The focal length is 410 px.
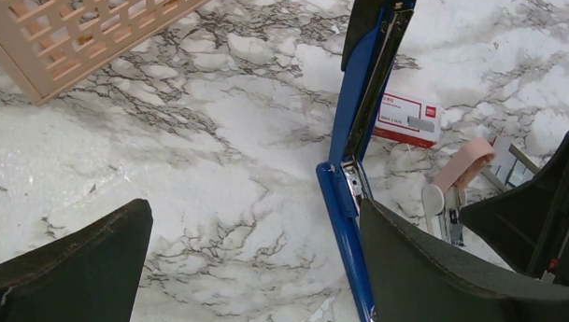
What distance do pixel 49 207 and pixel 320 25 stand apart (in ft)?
0.854

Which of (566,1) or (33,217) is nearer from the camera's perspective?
(33,217)

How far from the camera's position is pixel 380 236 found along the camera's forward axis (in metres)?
0.123

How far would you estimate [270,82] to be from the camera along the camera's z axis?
13.19 inches

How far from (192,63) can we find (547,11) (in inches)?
16.01

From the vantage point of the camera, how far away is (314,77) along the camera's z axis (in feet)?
1.146

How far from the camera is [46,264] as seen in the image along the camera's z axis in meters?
0.084

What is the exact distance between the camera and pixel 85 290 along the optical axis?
0.094m

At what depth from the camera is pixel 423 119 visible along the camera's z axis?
36.0 cm

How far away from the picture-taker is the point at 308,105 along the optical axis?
34.3 centimetres

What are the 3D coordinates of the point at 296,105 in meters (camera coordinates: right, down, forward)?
(0.010, -0.046, 0.340)

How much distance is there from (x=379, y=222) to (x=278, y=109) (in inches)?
8.73

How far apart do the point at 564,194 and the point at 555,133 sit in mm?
229

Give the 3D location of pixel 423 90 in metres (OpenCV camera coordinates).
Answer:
(0.131, -0.067, 0.385)

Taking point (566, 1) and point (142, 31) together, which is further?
point (566, 1)

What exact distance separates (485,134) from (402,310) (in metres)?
0.348

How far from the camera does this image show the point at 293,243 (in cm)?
32.1

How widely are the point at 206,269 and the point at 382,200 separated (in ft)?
0.522

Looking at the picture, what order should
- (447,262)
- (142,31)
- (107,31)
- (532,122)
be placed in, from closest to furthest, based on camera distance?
(447,262) → (107,31) → (142,31) → (532,122)

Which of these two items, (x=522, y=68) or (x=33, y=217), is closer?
(x=33, y=217)

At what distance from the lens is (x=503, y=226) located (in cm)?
29.6

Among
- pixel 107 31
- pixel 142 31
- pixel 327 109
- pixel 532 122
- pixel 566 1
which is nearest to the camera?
pixel 107 31

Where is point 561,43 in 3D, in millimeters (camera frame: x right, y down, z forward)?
(310, -132, 457)
